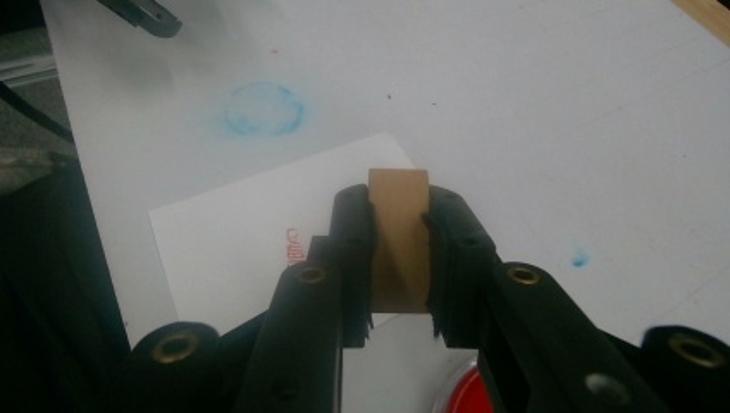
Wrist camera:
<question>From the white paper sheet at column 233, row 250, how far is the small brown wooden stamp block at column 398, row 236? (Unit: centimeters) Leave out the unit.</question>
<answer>12.2</answer>
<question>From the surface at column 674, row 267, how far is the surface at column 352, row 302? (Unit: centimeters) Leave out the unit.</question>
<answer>23.2</answer>
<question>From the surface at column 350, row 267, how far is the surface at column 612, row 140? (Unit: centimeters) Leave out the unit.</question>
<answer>25.7</answer>
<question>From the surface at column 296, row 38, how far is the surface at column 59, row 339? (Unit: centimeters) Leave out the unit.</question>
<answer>23.6</answer>
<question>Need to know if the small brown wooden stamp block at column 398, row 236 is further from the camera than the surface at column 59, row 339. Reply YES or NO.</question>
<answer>NO</answer>
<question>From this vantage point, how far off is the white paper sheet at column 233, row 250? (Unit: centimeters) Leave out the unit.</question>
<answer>19.1</answer>
